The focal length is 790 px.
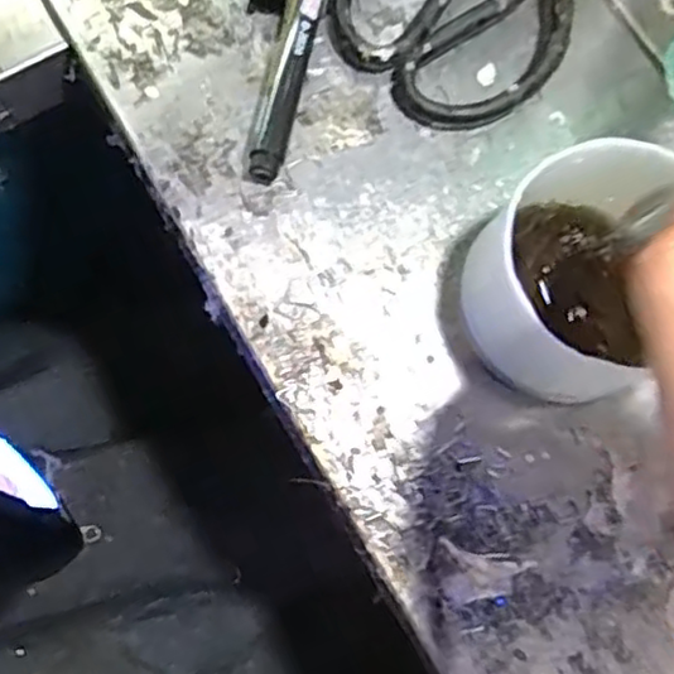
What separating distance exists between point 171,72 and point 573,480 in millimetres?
261

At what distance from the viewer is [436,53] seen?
15.75 inches

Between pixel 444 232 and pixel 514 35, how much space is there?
10.7 centimetres

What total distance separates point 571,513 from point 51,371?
0.358 meters

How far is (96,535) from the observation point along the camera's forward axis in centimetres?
49.6

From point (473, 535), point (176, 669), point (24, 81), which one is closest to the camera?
point (473, 535)

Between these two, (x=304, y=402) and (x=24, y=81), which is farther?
(x=24, y=81)

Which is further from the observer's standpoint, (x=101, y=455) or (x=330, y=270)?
(x=101, y=455)

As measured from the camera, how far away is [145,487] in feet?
1.737

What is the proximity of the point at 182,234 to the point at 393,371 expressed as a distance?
0.374ft

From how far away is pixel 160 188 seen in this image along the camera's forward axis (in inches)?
14.42

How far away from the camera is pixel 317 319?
36.1cm

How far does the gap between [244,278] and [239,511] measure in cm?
23.6

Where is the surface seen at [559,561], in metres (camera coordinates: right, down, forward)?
(0.091, 0.097, 0.350)

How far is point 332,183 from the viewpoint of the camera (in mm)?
380

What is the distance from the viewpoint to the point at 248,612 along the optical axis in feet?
1.608

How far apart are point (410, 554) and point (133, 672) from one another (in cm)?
19.0

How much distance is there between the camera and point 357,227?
0.377 m

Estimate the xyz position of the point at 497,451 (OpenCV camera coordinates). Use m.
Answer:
(0.067, 0.052, 0.359)

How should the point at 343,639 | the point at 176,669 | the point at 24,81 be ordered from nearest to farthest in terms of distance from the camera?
the point at 24,81, the point at 176,669, the point at 343,639

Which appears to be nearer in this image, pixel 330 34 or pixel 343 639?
pixel 330 34

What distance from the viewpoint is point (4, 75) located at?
0.375m

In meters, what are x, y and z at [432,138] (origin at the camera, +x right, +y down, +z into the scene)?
(0.040, -0.090, 0.393)
